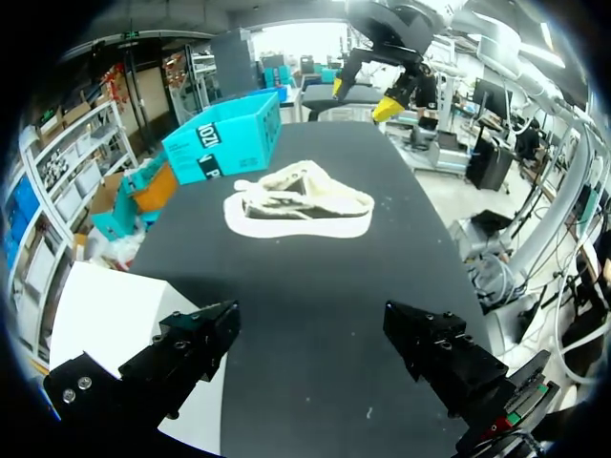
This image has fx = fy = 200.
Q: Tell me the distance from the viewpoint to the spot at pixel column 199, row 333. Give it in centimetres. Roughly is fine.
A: 6
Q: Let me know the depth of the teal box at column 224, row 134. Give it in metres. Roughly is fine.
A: 0.42
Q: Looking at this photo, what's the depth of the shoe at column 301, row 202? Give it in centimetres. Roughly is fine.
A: 29
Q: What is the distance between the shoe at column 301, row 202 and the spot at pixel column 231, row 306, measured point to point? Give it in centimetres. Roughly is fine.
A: 21
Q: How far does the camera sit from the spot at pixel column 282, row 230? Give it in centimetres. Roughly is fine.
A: 34
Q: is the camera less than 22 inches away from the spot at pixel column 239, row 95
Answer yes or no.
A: No.
